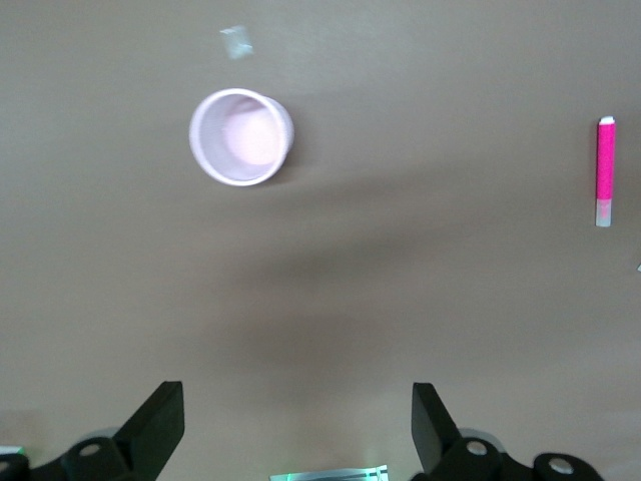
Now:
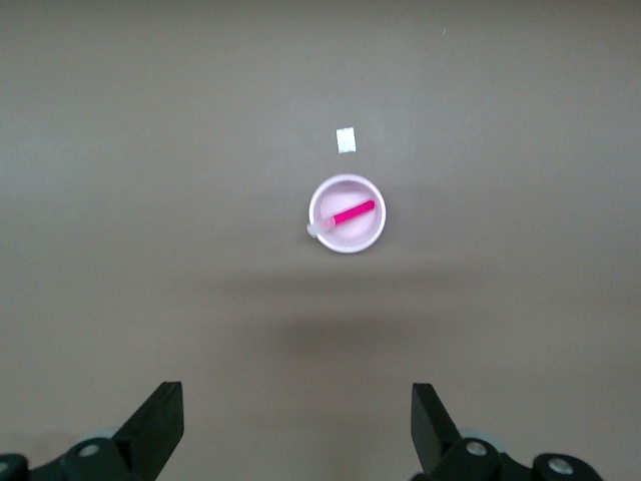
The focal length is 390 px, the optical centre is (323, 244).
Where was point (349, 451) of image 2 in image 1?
[307, 386]
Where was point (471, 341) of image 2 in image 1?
[420, 261]
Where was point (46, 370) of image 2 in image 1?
out of view
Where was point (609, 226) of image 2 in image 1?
[571, 109]
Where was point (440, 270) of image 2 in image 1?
[375, 187]
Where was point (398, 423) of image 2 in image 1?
[353, 354]
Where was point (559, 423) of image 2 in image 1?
[521, 332]
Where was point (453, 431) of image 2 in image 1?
on the gripper
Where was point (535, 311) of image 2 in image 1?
[489, 220]
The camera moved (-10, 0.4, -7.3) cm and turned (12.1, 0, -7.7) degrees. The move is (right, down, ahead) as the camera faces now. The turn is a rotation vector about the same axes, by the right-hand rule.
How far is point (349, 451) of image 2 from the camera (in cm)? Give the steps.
Match in image 1: (307, 386)
Lens distortion: small
With the camera's turn undone = (307, 386) rotated by (-12.1, 0, 7.7) degrees = (278, 484)
Parallax in x = 278 − 349 = -71 px
Pixels from centre = 278 − 323 = -45 px
Depth = (focal length × move right − pixels from centre × move ahead) / parallax = (390 × (-10) − (-45) × (-7.3)) / (-71) = (-3900 − 328.5) / (-71) = -4228.5 / (-71) = 59.6 cm
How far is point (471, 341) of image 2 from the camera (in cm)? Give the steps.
Match in image 1: (420, 261)
Lens distortion: small
With the camera's turn undone = (420, 261) rotated by (-12.1, 0, 7.7) degrees = (415, 359)
Parallax in x = 415 − 471 = -56 px
Pixels from centre = 415 − 323 = 92 px
Depth = (focal length × move right − pixels from centre × move ahead) / parallax = (390 × (-10) − 92 × (-7.3)) / (-56) = (-3900 − (-671.6)) / (-56) = -3228.4 / (-56) = 57.6 cm
